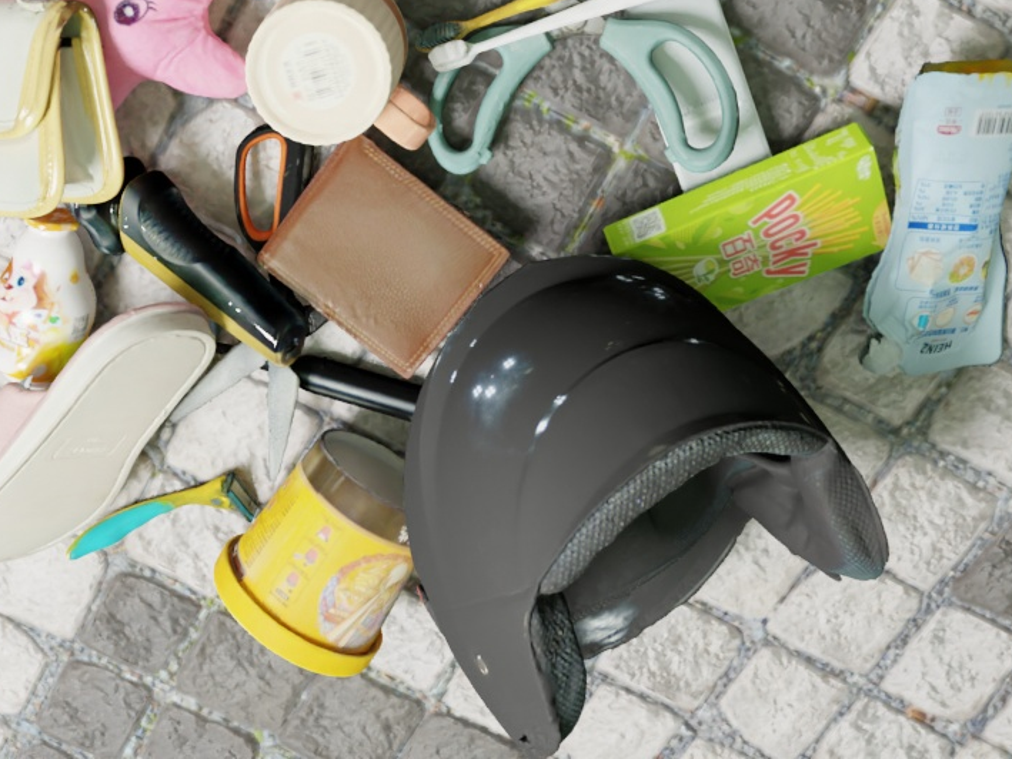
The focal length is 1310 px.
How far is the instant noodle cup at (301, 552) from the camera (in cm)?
83.0
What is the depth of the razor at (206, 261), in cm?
77.6
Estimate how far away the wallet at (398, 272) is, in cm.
77.9
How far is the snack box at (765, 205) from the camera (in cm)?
77.2
